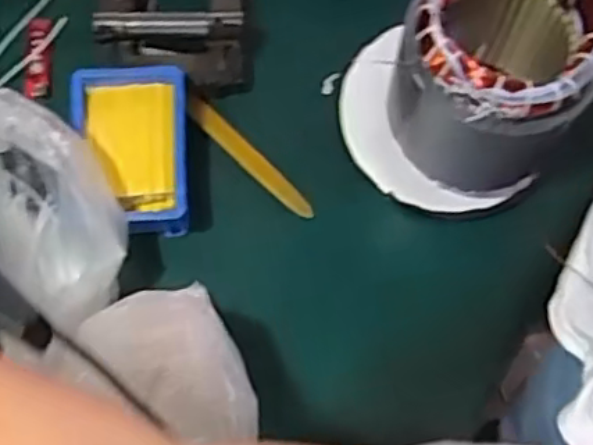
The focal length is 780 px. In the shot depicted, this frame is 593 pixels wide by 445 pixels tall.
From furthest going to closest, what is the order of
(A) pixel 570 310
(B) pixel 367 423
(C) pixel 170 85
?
(C) pixel 170 85 > (B) pixel 367 423 > (A) pixel 570 310

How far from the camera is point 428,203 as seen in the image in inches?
28.83

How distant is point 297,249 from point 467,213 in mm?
160

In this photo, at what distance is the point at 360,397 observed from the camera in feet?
2.164

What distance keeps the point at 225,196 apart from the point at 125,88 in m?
0.134

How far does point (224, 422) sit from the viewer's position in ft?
1.938

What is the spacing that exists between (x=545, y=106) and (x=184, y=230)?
0.326m

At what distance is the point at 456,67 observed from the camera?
593mm

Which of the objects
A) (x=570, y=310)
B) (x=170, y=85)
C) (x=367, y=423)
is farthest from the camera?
(x=170, y=85)

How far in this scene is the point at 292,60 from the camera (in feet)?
2.611

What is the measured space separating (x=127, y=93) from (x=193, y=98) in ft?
0.206

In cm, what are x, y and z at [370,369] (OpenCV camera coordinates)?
(6.4, 12.7, 67.1)

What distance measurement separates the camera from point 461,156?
0.703 meters

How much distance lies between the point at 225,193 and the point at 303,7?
0.218 metres

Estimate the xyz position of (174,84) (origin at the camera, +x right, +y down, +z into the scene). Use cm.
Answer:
(-11.3, -12.6, 74.0)

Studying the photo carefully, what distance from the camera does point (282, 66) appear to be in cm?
79.5

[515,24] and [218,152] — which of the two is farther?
[218,152]

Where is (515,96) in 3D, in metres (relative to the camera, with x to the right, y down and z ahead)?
(0.159, -0.090, 0.582)

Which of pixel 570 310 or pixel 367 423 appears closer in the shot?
pixel 570 310

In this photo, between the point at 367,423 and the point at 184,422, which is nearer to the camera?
the point at 184,422

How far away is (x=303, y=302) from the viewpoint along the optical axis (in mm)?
701

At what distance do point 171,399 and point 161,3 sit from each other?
407 mm

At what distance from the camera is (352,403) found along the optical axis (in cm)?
65.9
